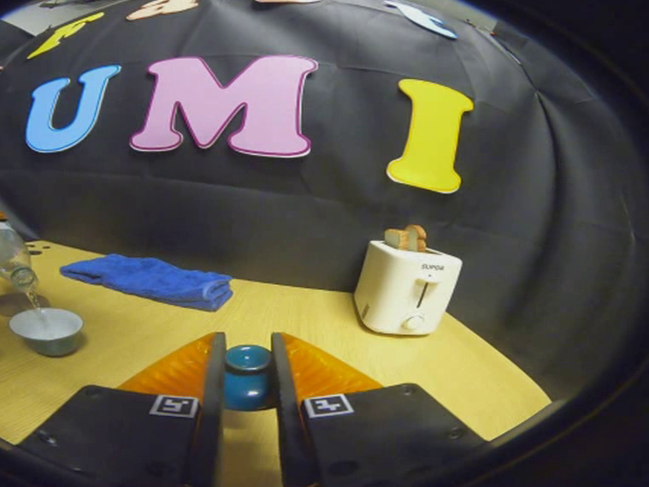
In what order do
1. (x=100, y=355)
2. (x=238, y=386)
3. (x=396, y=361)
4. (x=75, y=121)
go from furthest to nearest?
(x=75, y=121) > (x=396, y=361) > (x=100, y=355) > (x=238, y=386)

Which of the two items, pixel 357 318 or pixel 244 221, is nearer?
pixel 357 318

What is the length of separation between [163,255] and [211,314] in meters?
0.265

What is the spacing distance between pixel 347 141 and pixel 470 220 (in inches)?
13.70

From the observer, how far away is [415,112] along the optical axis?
0.523 metres

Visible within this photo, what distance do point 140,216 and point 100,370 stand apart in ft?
1.488

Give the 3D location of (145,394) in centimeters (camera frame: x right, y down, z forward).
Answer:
(-5.1, 5.6, 5.9)

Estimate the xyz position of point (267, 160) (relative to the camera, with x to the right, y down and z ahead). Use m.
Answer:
(-0.108, -0.189, 0.513)

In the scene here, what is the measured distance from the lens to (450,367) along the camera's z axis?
1.042 ft

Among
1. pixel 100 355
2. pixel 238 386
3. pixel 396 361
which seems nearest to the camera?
pixel 238 386

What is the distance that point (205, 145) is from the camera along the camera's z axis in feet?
1.596

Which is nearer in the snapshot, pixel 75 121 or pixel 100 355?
pixel 100 355

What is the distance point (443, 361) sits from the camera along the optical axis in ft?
1.098

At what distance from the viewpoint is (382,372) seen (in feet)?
0.988

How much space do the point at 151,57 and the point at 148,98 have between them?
160 mm

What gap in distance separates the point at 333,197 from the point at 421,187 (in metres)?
0.197

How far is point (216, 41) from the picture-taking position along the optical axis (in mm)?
456

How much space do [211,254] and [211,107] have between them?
1.215ft

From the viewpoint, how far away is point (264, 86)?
48.0cm

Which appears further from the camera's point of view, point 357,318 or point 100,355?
point 357,318

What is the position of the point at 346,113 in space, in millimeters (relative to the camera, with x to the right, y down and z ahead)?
(63, -303, 513)

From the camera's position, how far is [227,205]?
532 millimetres

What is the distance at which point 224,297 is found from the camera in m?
0.471
